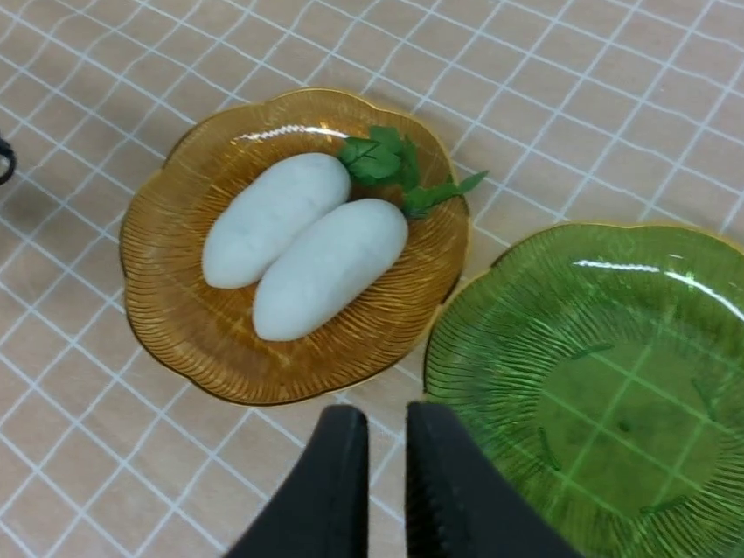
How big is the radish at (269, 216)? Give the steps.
Physical size ≈ 11.2 cm
Opposite edges: (204, 277), (335, 157)
Size in the image = sqrt((335 - 204)^2 + (277 - 157)^2) = 178 px
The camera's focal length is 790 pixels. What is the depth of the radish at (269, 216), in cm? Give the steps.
Depth = focal length * physical size / size in the image = 790 * 11.2 / 178 = 49.7 cm
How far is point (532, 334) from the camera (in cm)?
46.0
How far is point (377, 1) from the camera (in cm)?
61.6
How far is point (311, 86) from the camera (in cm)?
58.9
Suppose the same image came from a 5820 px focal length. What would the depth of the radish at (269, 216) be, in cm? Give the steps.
Depth = focal length * physical size / size in the image = 5820 * 11.2 / 178 = 366.2 cm
